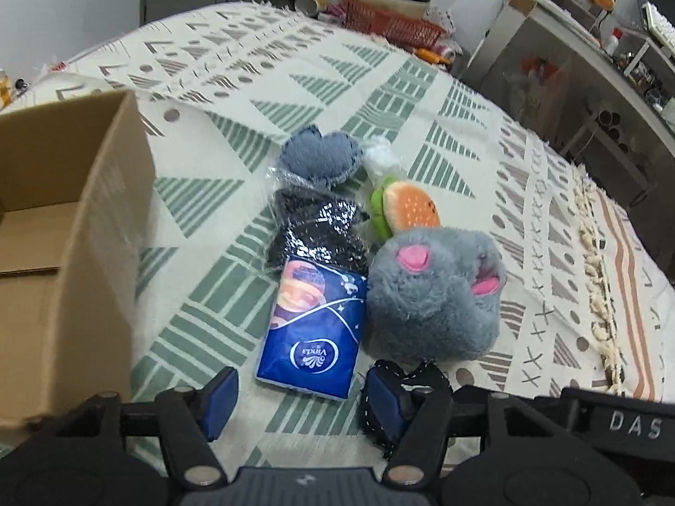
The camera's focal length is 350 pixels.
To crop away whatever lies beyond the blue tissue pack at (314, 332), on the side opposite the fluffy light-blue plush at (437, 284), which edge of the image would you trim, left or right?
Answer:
Left.
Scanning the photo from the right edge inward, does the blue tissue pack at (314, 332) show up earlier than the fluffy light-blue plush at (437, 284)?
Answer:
No.
